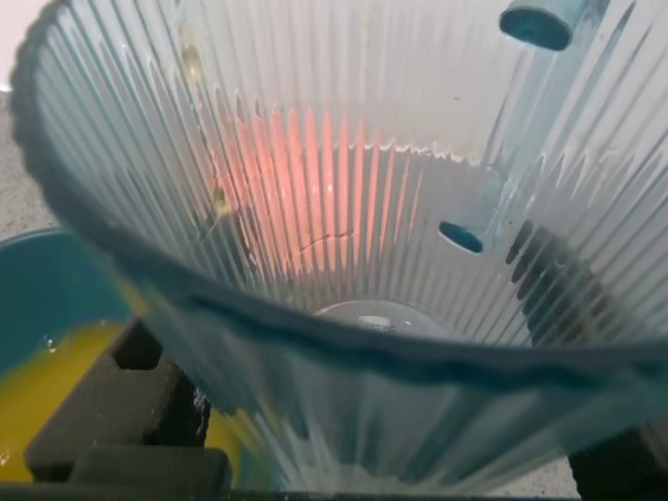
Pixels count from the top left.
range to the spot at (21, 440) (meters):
0.263
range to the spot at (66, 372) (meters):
0.287
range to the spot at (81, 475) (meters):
0.059
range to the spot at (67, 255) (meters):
0.266
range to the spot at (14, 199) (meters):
0.377
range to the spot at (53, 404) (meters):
0.276
